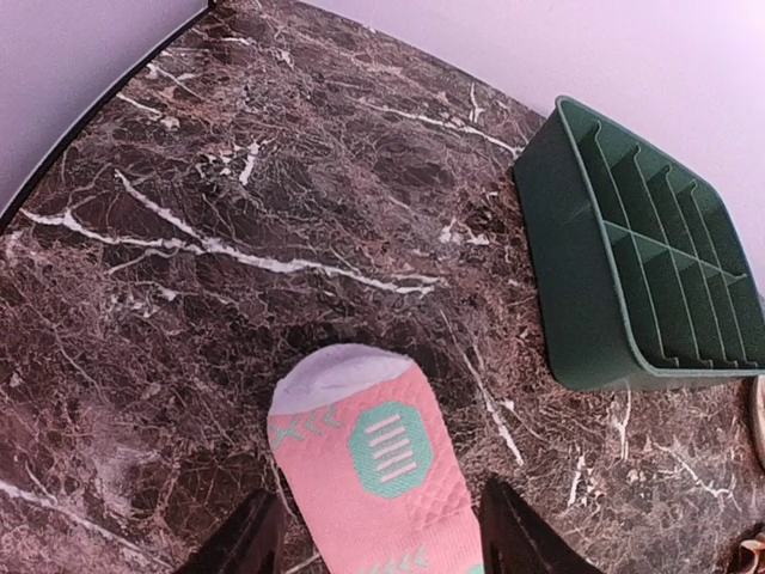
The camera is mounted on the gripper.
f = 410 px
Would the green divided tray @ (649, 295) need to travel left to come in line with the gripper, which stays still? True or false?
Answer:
True
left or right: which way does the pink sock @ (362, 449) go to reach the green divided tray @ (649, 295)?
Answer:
Right
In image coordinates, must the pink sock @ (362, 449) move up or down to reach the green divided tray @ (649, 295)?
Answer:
Up
